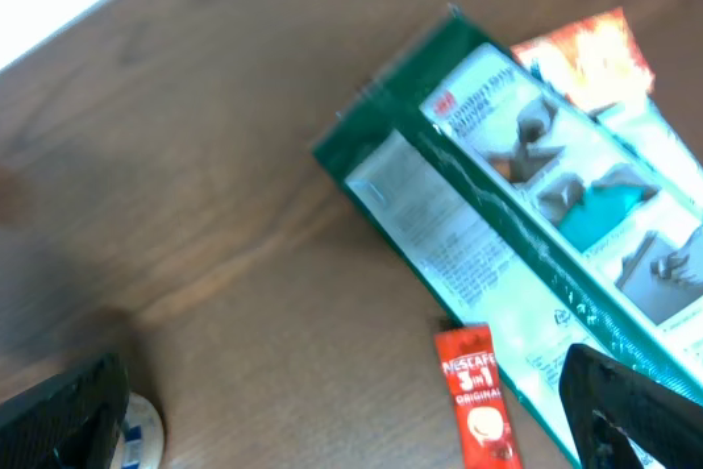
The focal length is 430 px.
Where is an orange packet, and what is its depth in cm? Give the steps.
Position in the image: (465, 344)
Edges: (454, 406), (501, 395)
Size in the image = sqrt((501 - 454)**2 + (406 - 395)**2) = 48 px
True size ~ 2.5 cm
Distance = focal length * true size / size in the image = 430 * 2.5 / 48 = 22.4 cm
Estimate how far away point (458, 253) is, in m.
0.258
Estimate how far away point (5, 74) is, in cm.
44.1
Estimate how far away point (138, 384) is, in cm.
30.2
